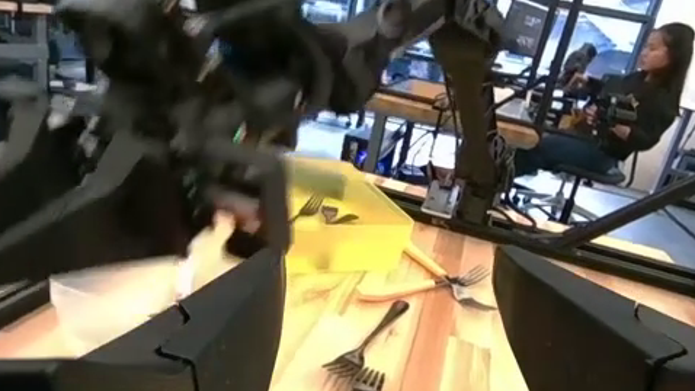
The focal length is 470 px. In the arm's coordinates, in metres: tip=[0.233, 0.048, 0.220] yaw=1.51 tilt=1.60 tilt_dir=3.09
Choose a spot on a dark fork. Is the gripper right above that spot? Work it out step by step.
Dark fork: pixel (368, 381)
Spot straight below the gripper: below the picture
Offset right in the picture ≈ 0.054 m
Offset up in the picture ≈ 0.235 m
Picture right, in the arm's axes = (cos(yaw), sin(yaw)) = (cos(1.51), sin(1.51)) = (0.061, 0.998)
Picture up, in the arm's axes = (-sin(yaw), cos(yaw)) = (-0.998, 0.061)
Move = offset right × picture right + offset up × picture up = 0.054 × (0.061, 0.998) + 0.235 × (-0.998, 0.061) = (-0.231, 0.068) m
Goal = tip + move = (0.233, 0.048) + (-0.231, 0.068) = (0.002, 0.116) m
Distance to move = √((-0.231)² + 0.068²) = 0.241 m
Lined up (within 0.02 m)? 0.241 ≥ 0.02, so no
